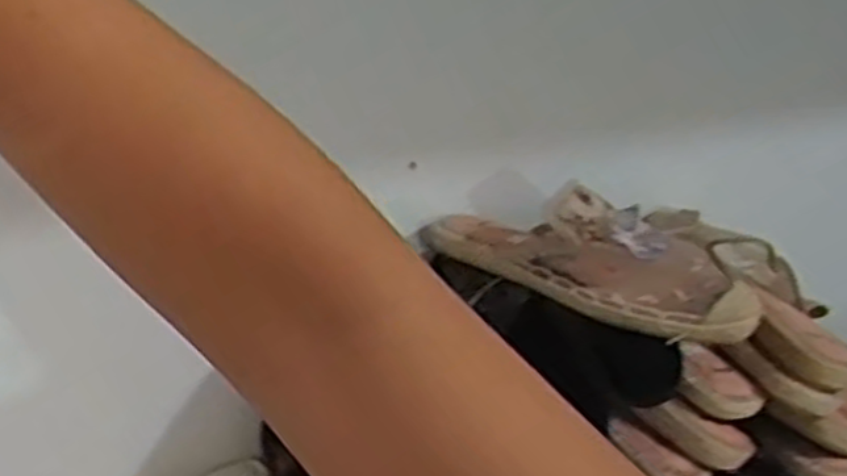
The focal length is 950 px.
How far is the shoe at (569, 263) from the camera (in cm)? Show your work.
Edges: (444, 216), (744, 340)
Real size across the view ≈ 26.1 cm
Apparent size = √((744 − 444)² + (340 − 216)²) = 325 px
Depth = focal length × real size ÷ apparent size = 950 × 26.1 ÷ 325 = 76.3 cm
